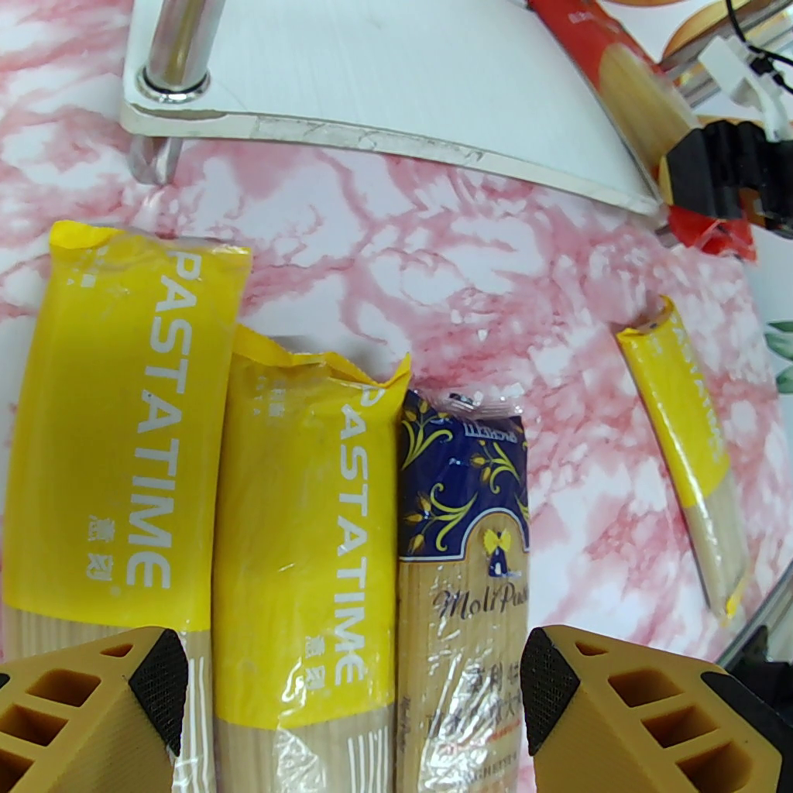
Operator: If you traced a finger across the picture starting from its right side, would it hit the yellow-sleeved spaghetti pack @ 304,526 after the dark blue spaghetti pack @ 466,497?
Robot: Yes.
Operator: If a sideways scanning beam hits the yellow-sleeved spaghetti pack @ 304,526 after the dark blue spaghetti pack @ 466,497, is it travelling toward the right or left?
Robot: Left.
